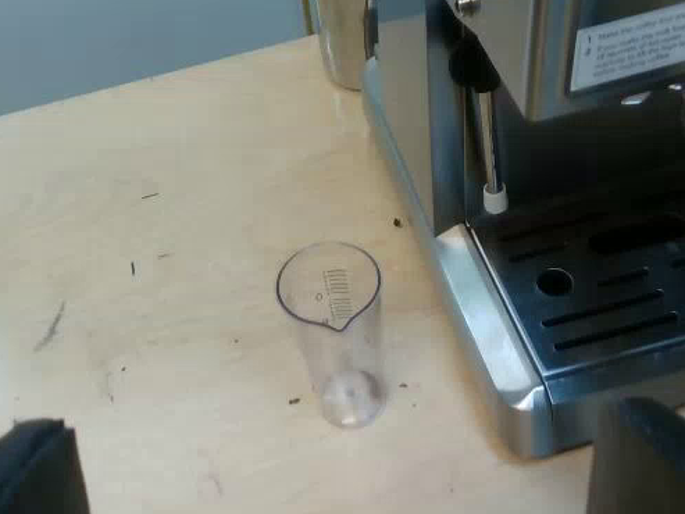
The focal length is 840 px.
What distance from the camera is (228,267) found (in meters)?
0.561

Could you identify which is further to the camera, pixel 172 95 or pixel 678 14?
pixel 172 95

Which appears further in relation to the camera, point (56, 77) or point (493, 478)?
point (56, 77)

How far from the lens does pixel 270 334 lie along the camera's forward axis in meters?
0.522

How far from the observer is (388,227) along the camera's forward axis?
568mm

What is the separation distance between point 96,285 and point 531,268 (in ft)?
0.940

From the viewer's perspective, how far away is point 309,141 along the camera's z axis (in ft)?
2.067

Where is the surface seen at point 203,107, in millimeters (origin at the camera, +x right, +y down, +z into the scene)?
(-110, -118, 666)

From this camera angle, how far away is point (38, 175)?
0.638m

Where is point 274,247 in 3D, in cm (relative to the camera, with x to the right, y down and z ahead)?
(-4.6, -0.6, 56.7)

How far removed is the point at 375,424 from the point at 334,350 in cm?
8.8

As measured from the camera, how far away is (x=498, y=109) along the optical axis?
41.9cm

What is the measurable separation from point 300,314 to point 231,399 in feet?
0.346

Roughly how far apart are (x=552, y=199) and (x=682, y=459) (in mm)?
407

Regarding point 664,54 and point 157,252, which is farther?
point 157,252

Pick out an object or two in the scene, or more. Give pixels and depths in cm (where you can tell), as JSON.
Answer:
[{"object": "espresso machine", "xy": [587, 135], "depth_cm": 45.6}, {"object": "metal jug", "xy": [343, 10], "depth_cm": 61.2}, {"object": "clear measuring glass", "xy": [335, 329]}, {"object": "steam wand", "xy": [489, 135], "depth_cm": 42.7}]

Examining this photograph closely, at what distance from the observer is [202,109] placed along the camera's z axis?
665 mm

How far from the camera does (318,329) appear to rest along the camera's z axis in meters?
0.389
